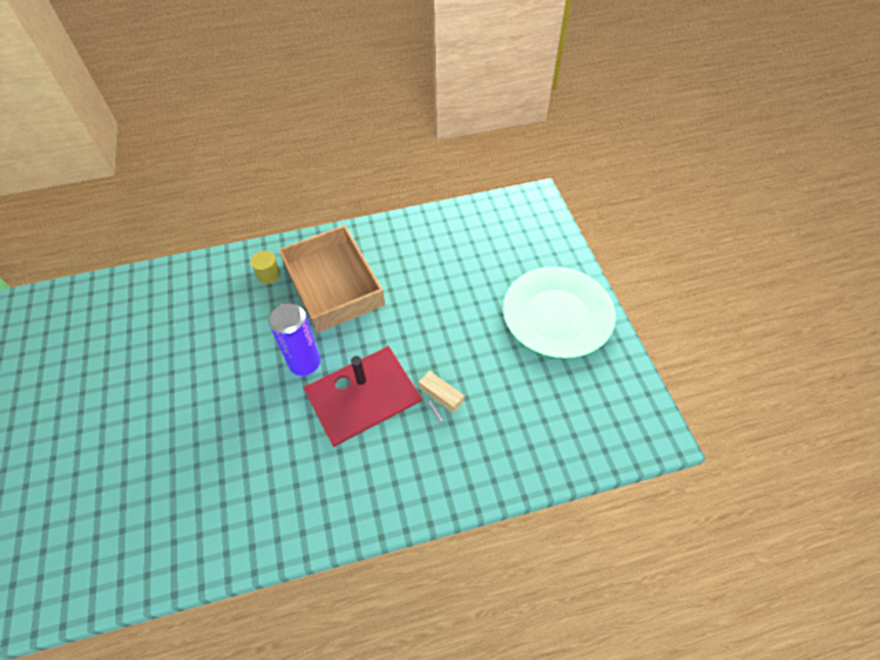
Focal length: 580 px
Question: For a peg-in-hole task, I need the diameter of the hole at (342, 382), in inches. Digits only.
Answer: 1

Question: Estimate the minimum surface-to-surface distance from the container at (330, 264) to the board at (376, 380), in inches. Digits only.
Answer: 3

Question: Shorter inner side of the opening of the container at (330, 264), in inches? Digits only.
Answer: 5

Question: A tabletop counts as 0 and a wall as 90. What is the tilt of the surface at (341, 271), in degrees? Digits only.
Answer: 0

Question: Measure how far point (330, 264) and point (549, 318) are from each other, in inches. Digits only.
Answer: 16

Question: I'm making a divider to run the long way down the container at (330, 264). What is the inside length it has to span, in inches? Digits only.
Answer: 6

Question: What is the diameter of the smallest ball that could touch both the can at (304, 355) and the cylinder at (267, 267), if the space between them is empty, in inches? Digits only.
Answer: 6

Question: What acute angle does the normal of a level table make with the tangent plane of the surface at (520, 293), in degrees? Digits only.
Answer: 70

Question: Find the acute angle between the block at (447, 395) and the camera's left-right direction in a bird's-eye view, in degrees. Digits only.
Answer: 39

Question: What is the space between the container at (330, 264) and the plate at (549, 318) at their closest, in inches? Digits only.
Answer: 8

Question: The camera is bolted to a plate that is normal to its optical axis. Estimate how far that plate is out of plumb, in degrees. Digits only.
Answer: 56

